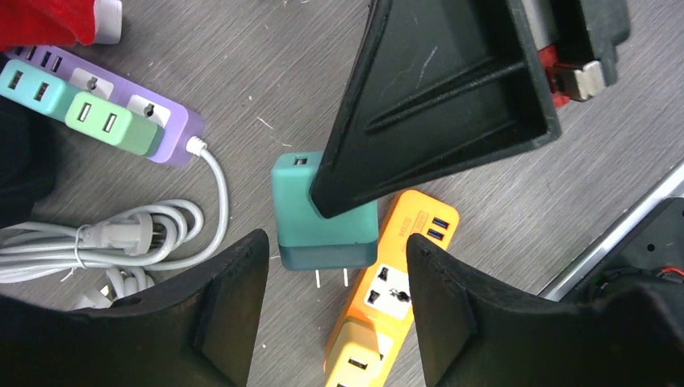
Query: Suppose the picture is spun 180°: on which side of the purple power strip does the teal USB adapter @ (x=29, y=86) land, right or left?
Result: Right.
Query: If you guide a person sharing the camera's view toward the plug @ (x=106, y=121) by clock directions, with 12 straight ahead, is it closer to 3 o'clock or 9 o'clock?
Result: 9 o'clock.
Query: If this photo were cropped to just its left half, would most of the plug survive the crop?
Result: Yes.
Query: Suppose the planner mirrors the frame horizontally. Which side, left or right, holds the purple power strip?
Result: Right.
